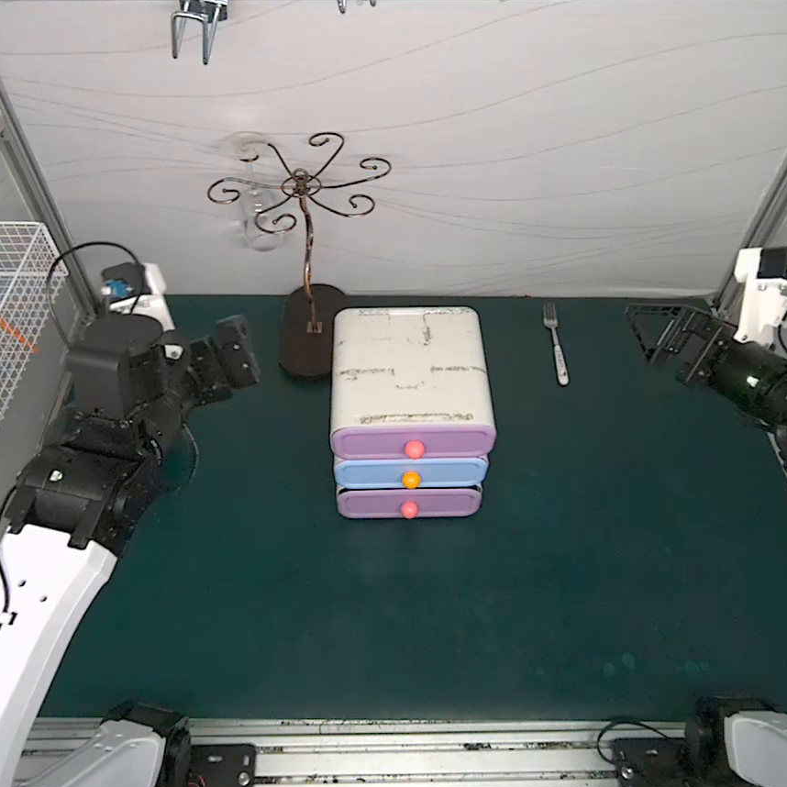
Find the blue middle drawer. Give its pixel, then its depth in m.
(349, 473), 0.865 m
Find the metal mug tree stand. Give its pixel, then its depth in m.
(313, 320), 1.150 m
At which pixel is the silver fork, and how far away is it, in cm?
(550, 311), 121.4 cm
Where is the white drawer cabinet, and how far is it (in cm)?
(412, 365), 84.8 cm
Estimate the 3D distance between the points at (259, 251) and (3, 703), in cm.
80.3
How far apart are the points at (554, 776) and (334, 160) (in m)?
0.84
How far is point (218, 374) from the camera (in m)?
0.62
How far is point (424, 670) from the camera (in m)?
0.83
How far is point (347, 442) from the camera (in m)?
0.81
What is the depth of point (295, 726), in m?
0.81
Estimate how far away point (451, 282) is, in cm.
123.5
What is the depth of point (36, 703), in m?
0.43
